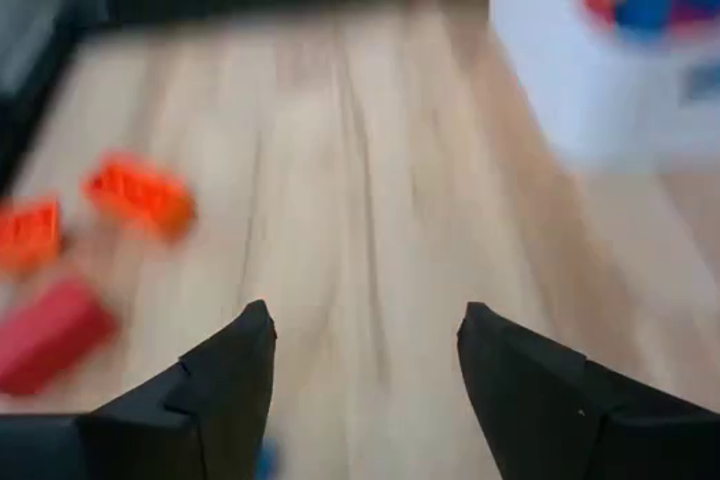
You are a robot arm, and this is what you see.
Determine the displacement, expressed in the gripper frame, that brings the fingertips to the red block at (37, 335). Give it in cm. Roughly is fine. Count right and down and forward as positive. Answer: -14, +5, +8
